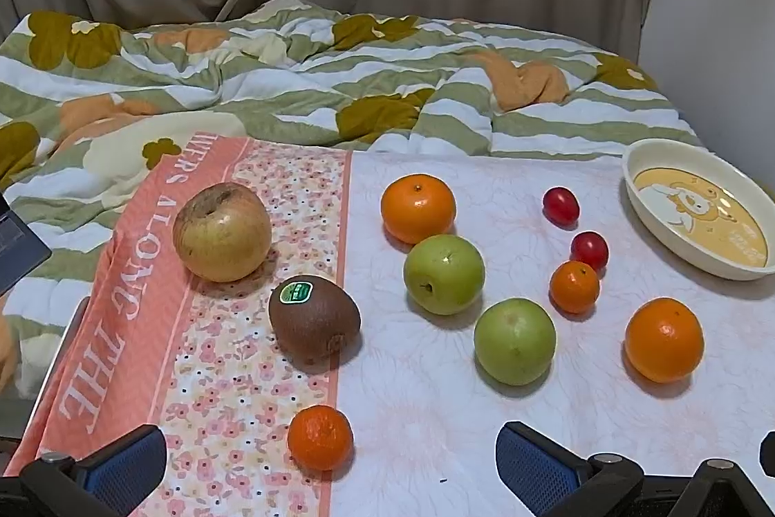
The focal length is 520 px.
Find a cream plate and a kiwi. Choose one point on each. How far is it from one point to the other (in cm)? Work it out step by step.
Cream plate: pixel (697, 205), depth ~ 42.8 cm
Kiwi: pixel (314, 318), depth ~ 31.3 cm
Gap in the image plane ~ 40.4 cm
Depth gap = 42.8 - 31.3 = 11.5 cm
Distance = sqrt(gap in the image plane**2 + depth gap**2) = sqrt(40.4**2 + 11.5**2) = 42.0 cm
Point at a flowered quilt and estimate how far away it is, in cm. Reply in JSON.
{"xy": [79, 108], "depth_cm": 89.2}
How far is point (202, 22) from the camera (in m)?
1.320
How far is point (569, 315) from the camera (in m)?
0.351
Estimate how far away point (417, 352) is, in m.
0.336
